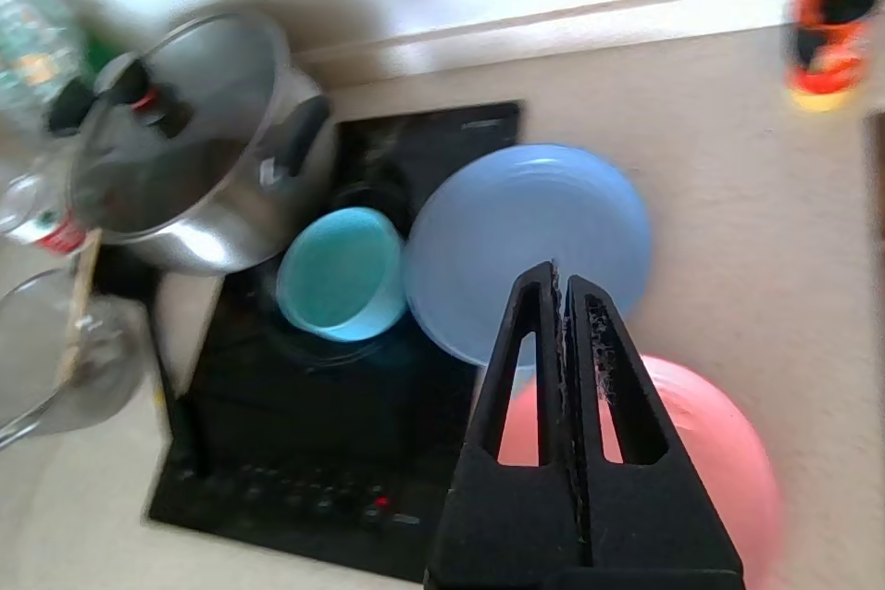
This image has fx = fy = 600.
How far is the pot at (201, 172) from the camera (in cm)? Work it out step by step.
Actual size ~ 25.8 cm
Opposite edges: (181, 271), (235, 14)
Size in pixels = sqrt((235 - 181)**2 + (271 - 14)**2) = 263 px
Distance = focal length * actual size / size in pixels = 600 * 25.8 / 263 = 58.9 cm
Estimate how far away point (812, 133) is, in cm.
45.3
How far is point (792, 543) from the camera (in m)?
0.374
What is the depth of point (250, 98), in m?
0.561
